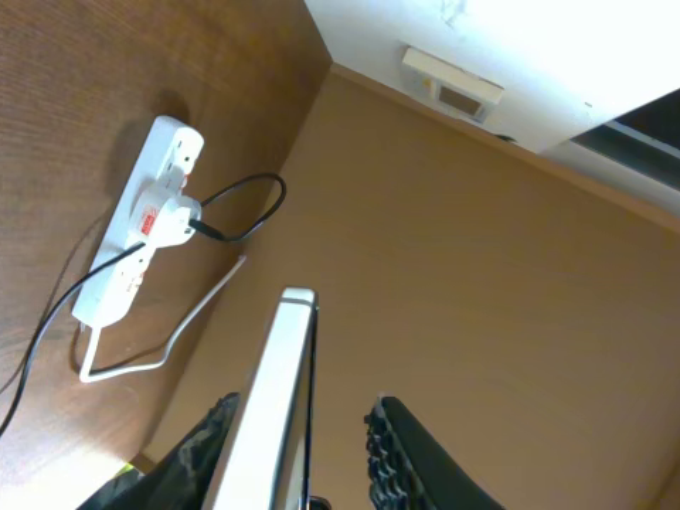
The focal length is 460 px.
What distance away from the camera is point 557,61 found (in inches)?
15.64

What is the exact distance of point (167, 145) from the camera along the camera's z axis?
0.39 m

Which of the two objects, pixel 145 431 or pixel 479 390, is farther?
pixel 145 431

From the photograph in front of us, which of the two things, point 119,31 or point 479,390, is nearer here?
point 119,31

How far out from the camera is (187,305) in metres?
0.69

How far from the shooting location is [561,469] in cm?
72.7

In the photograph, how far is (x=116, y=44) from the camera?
12.21 inches

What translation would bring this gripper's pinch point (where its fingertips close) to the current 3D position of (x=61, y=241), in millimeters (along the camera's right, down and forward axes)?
(-217, -45, 261)

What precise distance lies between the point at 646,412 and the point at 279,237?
634 millimetres

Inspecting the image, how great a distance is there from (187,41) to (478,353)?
60.4 cm

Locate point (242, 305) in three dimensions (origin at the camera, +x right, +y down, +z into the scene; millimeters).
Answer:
(-174, 90, 814)

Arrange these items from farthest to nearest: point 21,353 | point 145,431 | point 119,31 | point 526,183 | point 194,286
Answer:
point 145,431 > point 526,183 > point 194,286 > point 21,353 > point 119,31

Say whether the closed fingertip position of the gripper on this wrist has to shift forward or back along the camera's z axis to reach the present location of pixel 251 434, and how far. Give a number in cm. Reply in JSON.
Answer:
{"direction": "back", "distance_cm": 2.9}

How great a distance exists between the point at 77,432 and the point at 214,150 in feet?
1.27

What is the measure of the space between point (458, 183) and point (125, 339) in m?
0.54

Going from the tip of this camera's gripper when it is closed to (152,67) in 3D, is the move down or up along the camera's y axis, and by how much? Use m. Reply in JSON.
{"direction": "up", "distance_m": 0.182}

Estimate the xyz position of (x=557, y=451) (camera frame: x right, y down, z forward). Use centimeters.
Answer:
(33.8, 30.6, 72.7)

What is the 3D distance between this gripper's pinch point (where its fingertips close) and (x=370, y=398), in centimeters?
71.1

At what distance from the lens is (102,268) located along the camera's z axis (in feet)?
1.32

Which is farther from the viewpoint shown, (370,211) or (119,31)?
(370,211)

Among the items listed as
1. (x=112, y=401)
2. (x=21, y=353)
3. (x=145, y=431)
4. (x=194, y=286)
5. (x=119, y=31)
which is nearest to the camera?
(x=119, y=31)

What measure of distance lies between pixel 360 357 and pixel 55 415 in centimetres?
45.0

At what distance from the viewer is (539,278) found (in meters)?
0.72

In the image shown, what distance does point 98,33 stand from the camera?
0.29m

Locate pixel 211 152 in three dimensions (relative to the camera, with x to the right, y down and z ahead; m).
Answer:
(-0.147, -0.117, 0.520)

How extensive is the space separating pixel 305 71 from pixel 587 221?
1.575ft

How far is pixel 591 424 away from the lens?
718 millimetres
